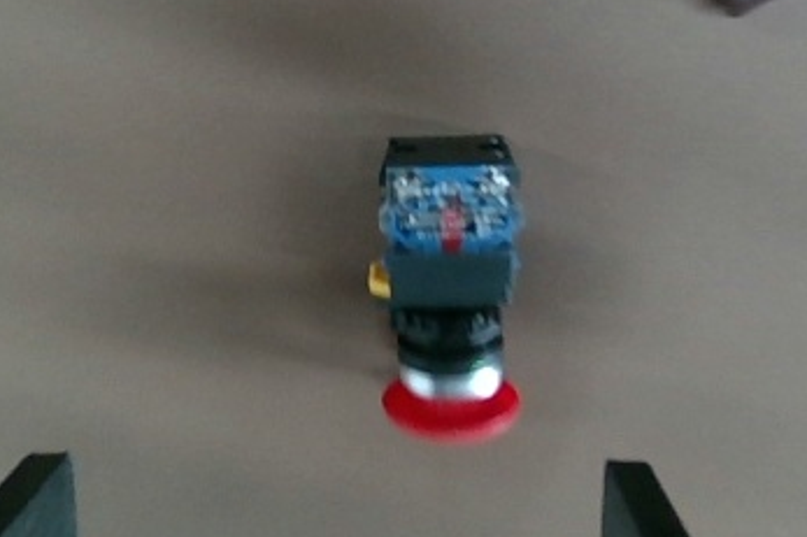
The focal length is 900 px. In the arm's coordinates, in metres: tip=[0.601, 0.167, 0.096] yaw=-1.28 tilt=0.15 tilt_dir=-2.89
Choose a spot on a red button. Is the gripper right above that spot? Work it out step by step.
Red button: at (447, 289)
Going straight down, the gripper lands at: (366, 266)
Gap right in the image ≈ 0.022 m
Gap up in the image ≈ 0.006 m (measured in the arm's xy plane; from this camera angle, the point appears below the landing spot)
Image right, in the arm's axes = (cos(yaw), sin(yaw)) = (cos(-1.28), sin(-1.28)) = (0.287, -0.958)
Image up, in the arm's axes = (-sin(yaw), cos(yaw)) = (0.958, 0.287)
Move = gap right · image right + gap up · image up = 0.022 · (0.287, -0.958) + 0.006 · (0.958, 0.287) = (0.012, -0.019) m
New position = tip + move = (0.601, 0.167) + (0.012, -0.019) = (0.613, 0.148) m
Distance to move = √(0.012² + (-0.019)²) = 0.022 m
Lined up (within 0.02 m)? 0.022 ≥ 0.02, so no
